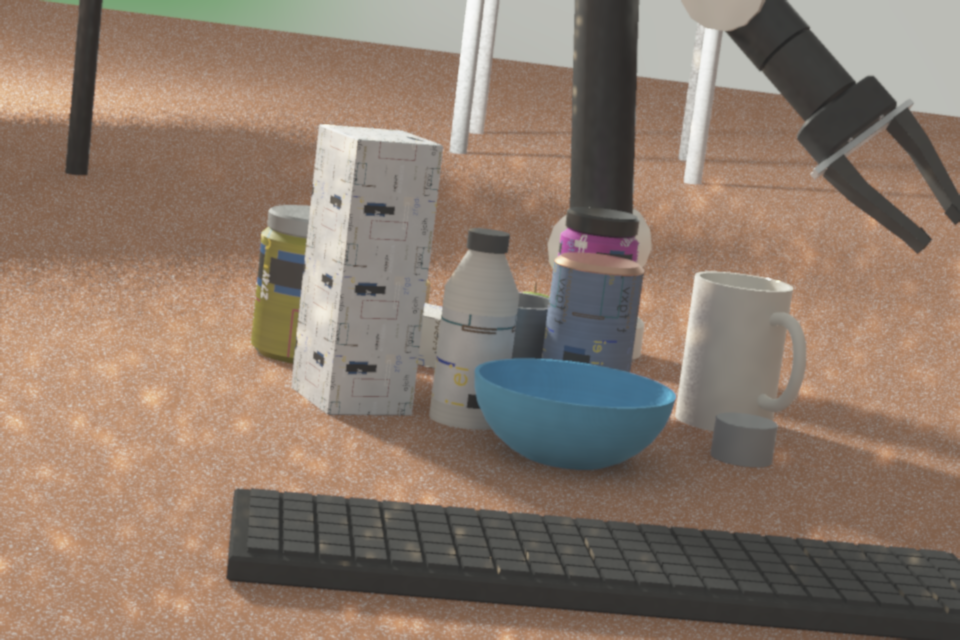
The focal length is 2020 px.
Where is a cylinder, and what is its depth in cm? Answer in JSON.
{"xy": [744, 440], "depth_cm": 142.3}
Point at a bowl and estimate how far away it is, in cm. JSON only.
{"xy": [571, 423], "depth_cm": 131.7}
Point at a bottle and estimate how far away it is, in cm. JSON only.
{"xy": [473, 327], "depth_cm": 142.4}
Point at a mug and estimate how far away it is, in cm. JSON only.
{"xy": [738, 349], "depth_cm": 151.0}
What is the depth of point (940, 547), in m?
1.28
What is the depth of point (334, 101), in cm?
391.6
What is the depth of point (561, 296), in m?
1.47
